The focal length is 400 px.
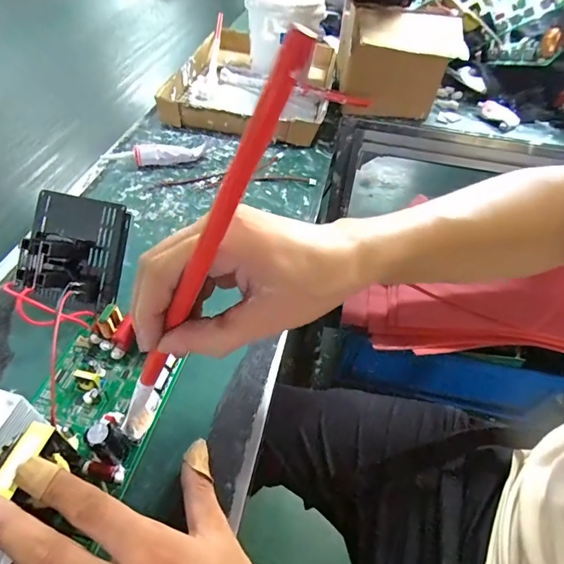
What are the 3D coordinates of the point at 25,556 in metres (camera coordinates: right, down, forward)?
(-0.122, 0.131, 0.190)

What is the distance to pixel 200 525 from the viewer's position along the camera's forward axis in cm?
23.7

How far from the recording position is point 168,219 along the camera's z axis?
447mm

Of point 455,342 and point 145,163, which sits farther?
point 455,342

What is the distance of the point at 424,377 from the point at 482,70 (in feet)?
2.409

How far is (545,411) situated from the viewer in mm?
1014

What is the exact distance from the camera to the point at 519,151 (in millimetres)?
620

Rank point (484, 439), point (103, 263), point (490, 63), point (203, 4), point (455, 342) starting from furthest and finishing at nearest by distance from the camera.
point (203, 4)
point (455, 342)
point (490, 63)
point (484, 439)
point (103, 263)

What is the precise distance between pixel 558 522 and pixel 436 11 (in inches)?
23.70

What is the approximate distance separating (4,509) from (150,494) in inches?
3.49

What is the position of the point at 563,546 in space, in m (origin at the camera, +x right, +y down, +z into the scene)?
(0.192, 0.180, 0.271)

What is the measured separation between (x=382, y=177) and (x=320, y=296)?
1.813 metres

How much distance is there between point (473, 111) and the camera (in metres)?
0.661

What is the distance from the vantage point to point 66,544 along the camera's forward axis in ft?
0.649

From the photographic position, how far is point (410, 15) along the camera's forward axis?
0.524 meters

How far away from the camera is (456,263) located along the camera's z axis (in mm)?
290

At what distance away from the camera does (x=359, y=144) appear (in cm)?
68.5

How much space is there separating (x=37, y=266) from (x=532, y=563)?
43.4cm

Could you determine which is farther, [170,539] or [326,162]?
[326,162]

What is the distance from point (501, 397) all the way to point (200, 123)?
0.998m

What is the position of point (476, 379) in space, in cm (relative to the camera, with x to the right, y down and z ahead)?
(51.9, 26.0, 106.1)

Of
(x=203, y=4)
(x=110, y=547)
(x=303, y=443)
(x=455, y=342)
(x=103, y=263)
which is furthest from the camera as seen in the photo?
(x=203, y=4)
